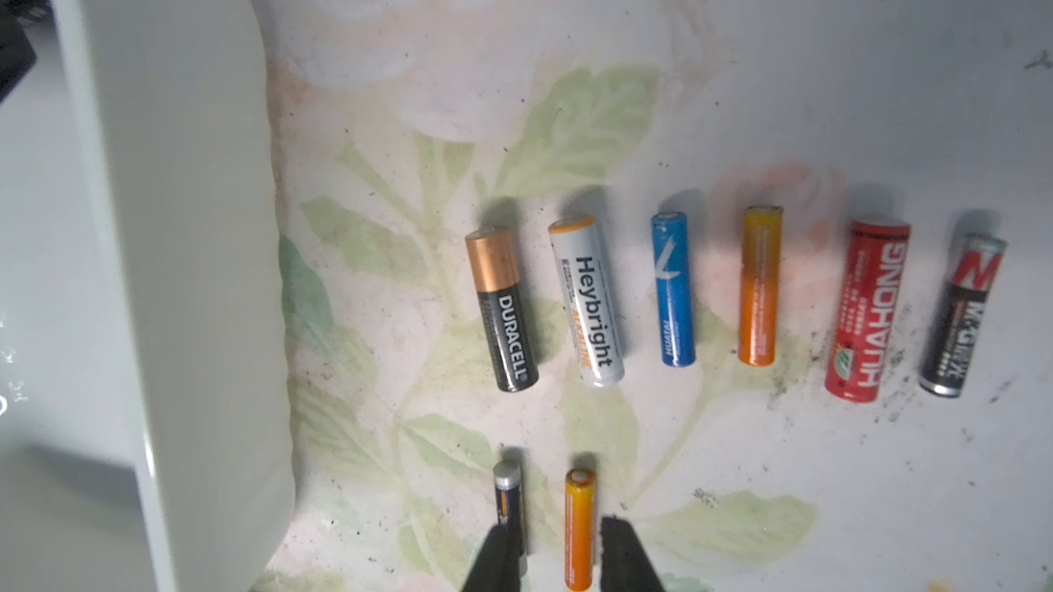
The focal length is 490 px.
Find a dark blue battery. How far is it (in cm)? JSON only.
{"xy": [668, 223], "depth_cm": 13.6}
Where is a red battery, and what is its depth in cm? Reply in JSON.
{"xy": [875, 262], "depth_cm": 12.7}
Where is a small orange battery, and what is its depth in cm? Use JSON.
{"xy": [760, 217], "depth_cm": 13.2}
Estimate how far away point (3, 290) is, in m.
0.190
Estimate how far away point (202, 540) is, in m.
0.134
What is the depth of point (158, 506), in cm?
11.7
